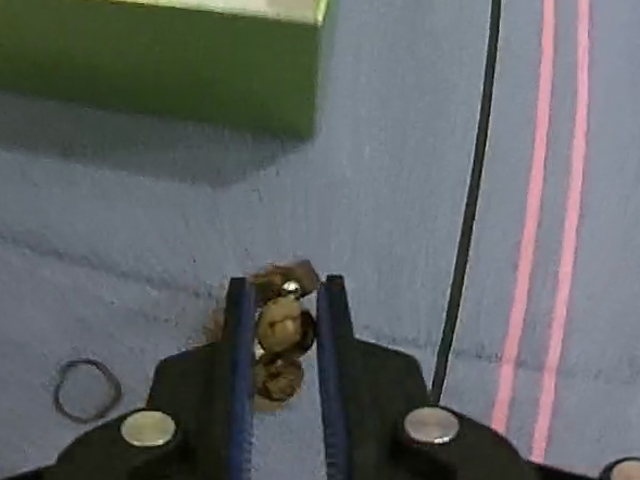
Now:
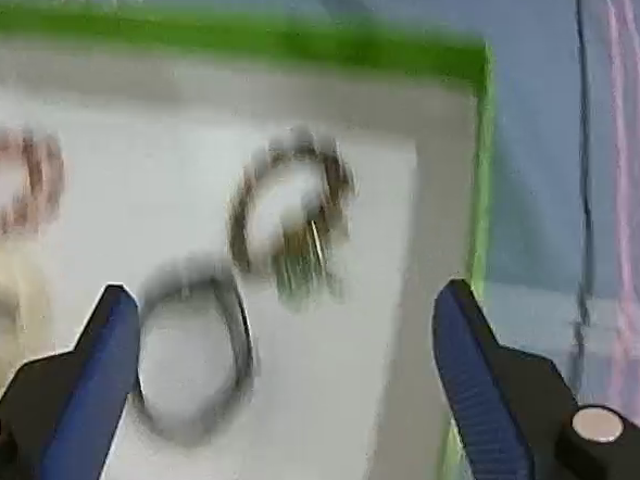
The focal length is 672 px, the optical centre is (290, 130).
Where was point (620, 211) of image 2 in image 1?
out of view
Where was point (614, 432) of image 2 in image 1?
on the gripper
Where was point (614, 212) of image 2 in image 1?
out of view
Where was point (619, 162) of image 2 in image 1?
out of view
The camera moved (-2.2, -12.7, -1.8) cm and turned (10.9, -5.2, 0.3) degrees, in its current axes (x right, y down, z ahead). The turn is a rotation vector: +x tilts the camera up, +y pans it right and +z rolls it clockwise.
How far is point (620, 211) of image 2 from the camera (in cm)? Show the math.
Same point in image 1: out of view, so can't triangulate
Depth by eye ≈ 29.9 cm
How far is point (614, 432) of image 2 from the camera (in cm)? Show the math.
Same point in image 1: it moves with the camera, so can't triangulate
Depth by eye ≈ 7.1 cm
